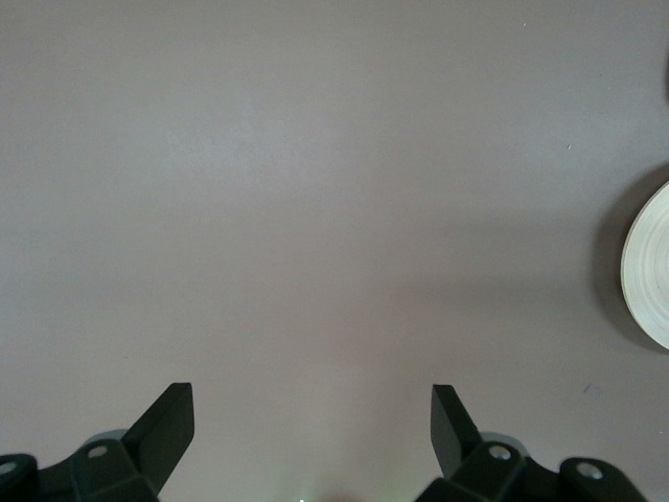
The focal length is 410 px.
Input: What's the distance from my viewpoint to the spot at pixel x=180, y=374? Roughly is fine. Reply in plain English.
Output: Relative to the camera, the spot at pixel x=180, y=374 sits at a depth of 69 cm.
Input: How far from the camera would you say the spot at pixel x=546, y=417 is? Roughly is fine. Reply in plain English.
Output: By my estimate, the spot at pixel x=546, y=417 is 66 cm from the camera.
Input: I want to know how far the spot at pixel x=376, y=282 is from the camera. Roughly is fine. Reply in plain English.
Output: The camera sees the spot at pixel x=376, y=282 at a depth of 64 cm.
